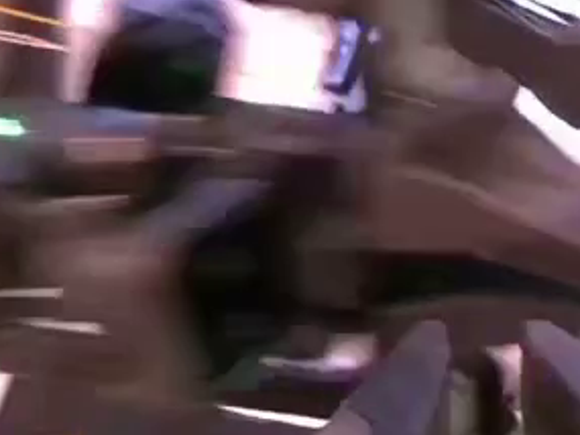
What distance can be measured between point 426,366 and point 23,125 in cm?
15.0

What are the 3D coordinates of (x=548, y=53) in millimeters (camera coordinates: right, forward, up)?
(200, 488, 128)

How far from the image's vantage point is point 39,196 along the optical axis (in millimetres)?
189

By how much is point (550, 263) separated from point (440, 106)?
42mm

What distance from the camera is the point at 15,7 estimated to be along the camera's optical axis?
3.264m

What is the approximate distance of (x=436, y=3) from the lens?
0.155 m

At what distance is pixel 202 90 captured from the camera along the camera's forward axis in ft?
0.860

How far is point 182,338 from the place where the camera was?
151 millimetres

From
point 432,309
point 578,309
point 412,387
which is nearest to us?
point 412,387

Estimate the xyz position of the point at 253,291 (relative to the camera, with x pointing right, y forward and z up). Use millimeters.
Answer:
(-8, 166, -18)

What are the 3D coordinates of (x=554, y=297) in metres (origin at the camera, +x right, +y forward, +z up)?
(0.057, 0.136, -0.018)

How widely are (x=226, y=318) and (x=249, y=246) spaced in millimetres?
18

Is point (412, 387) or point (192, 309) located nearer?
point (412, 387)

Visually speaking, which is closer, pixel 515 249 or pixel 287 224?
pixel 515 249

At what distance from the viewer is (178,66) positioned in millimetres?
252

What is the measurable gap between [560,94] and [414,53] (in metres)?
0.394

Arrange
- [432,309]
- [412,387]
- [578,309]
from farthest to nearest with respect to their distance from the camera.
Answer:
[432,309] → [578,309] → [412,387]

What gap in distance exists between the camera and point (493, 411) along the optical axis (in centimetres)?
19.8

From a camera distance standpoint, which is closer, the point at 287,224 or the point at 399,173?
the point at 399,173

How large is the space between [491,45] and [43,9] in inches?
123.03

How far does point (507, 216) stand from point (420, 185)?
0.020 metres

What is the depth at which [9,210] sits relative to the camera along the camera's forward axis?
0.608 ft

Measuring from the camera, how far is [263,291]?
168mm
